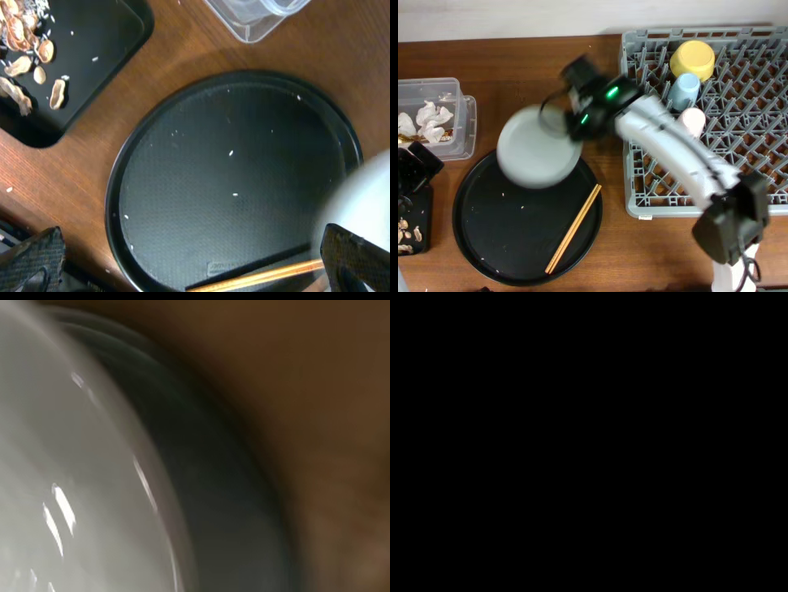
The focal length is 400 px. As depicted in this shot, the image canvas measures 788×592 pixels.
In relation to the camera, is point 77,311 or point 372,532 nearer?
point 372,532

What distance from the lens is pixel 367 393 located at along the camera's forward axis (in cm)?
22.6

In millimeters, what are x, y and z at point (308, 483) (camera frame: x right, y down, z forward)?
(68, 23, 239)

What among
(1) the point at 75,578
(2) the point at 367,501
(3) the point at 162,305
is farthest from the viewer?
(3) the point at 162,305

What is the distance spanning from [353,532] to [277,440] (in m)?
0.071

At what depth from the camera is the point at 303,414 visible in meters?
0.237

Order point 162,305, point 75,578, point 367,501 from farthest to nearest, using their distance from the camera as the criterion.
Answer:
point 162,305 → point 367,501 → point 75,578

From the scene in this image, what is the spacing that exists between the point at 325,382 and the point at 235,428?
5.8 centimetres

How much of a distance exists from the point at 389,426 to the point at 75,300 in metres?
0.213

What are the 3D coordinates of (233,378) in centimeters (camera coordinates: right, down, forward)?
(2.3, -4.1, 24.7)

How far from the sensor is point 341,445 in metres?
0.232

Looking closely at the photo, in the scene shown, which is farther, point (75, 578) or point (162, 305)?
point (162, 305)

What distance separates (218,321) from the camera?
24.7cm

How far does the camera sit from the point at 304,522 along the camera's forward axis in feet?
0.793

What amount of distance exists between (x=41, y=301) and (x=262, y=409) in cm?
17.0

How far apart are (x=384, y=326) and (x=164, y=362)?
129 mm

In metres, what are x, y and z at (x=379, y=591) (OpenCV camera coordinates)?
(0.110, 0.087, 0.232)

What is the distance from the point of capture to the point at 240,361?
0.245m

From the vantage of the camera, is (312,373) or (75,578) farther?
(312,373)

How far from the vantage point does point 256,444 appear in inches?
9.69

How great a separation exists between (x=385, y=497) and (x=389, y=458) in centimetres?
2.2

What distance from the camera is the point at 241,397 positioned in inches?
9.70

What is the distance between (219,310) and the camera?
0.246m
